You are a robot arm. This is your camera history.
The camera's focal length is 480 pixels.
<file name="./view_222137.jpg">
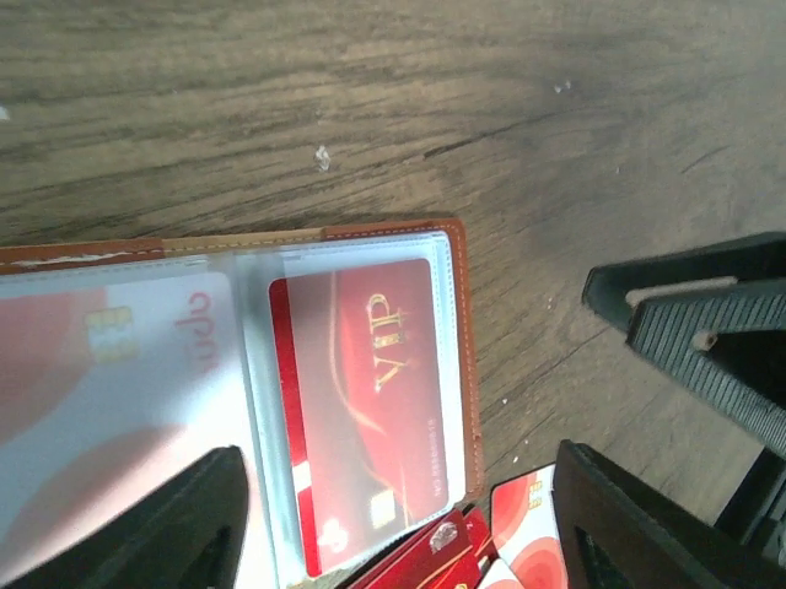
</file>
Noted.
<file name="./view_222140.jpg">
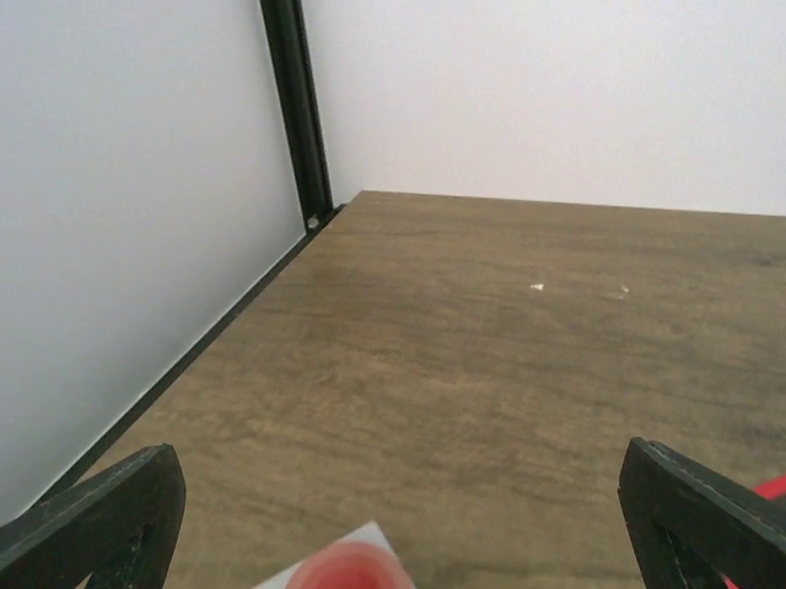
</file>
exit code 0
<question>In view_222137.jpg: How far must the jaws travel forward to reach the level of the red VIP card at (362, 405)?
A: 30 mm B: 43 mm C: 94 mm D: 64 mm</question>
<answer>B</answer>
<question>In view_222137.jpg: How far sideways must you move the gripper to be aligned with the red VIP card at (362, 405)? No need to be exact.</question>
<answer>left 11 mm</answer>
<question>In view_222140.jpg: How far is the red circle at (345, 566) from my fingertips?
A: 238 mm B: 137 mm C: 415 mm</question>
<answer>B</answer>
